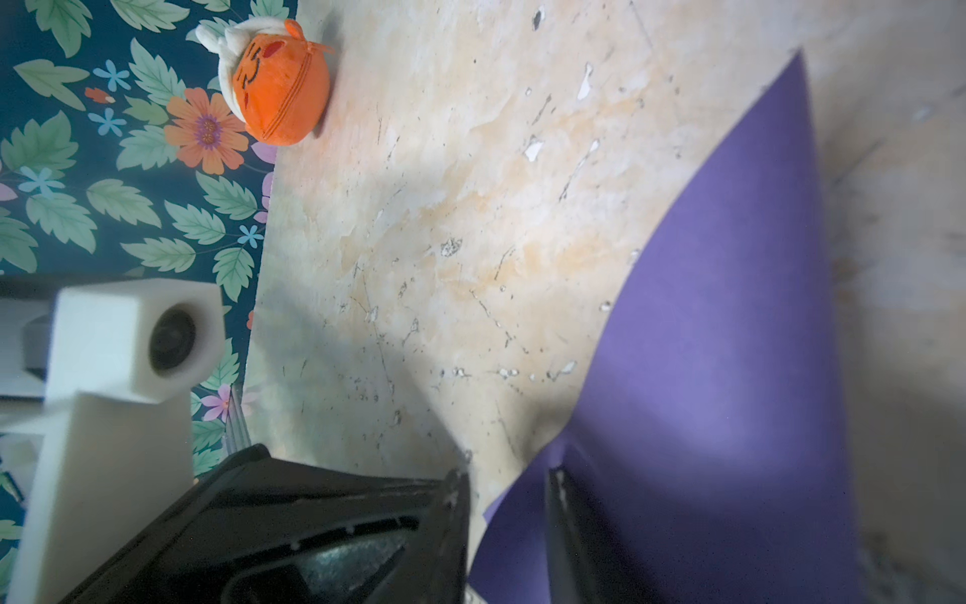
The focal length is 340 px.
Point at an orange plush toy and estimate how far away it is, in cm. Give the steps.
Pixel: (273, 70)
Endpoints: (223, 95), (328, 47)
Span in the image = √((328 - 223)² + (95 - 47)²) = 115 px
Physical span ≈ 8.9 cm
Distance = focal length × physical span / span in the image = 340 × 8.9 / 115 = 26.3 cm
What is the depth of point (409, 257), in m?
0.16
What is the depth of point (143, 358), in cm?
9.0
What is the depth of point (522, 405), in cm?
10.4
